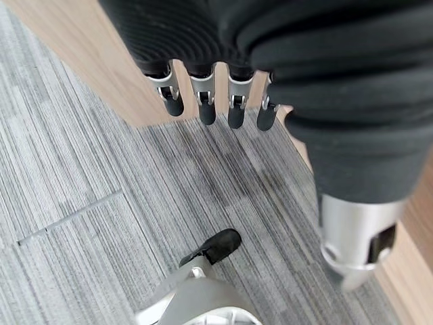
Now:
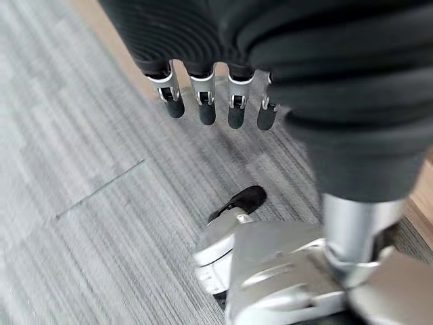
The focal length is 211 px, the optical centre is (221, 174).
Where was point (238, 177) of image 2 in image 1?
[216, 219]
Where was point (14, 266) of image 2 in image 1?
out of view
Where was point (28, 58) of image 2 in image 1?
[11, 65]
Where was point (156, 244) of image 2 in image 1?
[121, 283]
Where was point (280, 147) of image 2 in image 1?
[263, 192]
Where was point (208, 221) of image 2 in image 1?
[179, 263]
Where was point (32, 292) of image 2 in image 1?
out of view
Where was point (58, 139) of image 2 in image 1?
[31, 156]
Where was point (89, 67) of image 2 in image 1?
[75, 83]
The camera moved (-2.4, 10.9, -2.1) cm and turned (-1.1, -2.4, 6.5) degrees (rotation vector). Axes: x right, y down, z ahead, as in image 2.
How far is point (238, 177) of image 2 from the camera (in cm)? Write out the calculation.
In image 1: (216, 219)
Lens distortion: small
Without the rotation = (216, 219) rotated by (1.1, 2.4, -6.5) degrees = (230, 215)
Shift in y = 215 - 177 = 38 px
Pixels from centre = 215 - 174 = 41 px
Depth = (focal length * move down - pixels from centre * move ahead) / shift = (211 * 10.9 - 41 * (-2.1)) / 38 = (2299.9 - (-86.1)) / 38 = 2386 / 38 = 62.8 cm
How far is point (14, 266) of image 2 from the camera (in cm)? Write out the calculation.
In image 1: out of view, so can't triangulate
Estimated depth: about 62.7 cm
